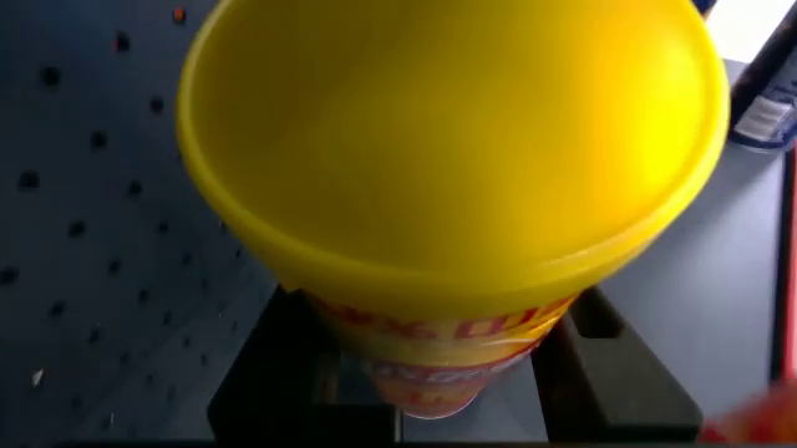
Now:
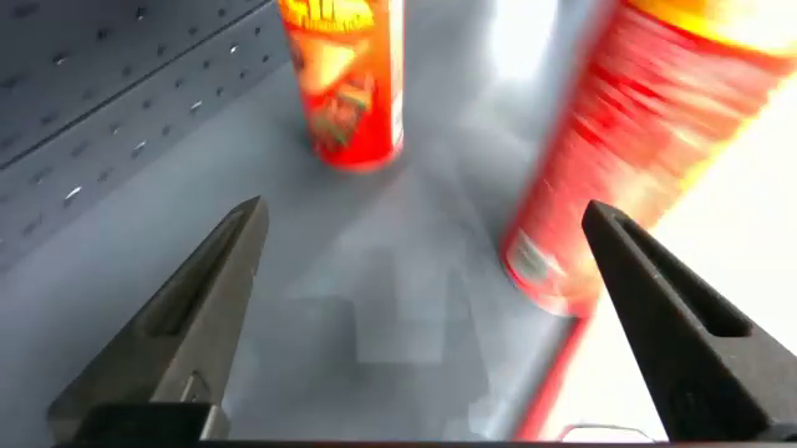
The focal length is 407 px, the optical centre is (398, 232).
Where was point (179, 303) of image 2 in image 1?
on the gripper
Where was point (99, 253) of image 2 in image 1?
out of view
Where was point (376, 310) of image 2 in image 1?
out of view
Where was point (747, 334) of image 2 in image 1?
on the gripper
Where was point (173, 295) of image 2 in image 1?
on the gripper
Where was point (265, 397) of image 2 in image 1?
out of view
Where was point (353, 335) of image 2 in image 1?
out of view
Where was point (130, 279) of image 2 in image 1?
out of view
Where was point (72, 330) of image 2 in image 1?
out of view
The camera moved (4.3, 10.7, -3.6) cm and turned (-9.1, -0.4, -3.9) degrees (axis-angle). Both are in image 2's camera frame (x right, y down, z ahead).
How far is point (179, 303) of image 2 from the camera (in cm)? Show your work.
Same point in image 1: it moves with the camera, so can't triangulate
Estimated depth: about 8.6 cm
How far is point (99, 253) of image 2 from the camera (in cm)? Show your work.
Same point in image 1: out of view, so can't triangulate
Estimated depth: about 26.0 cm
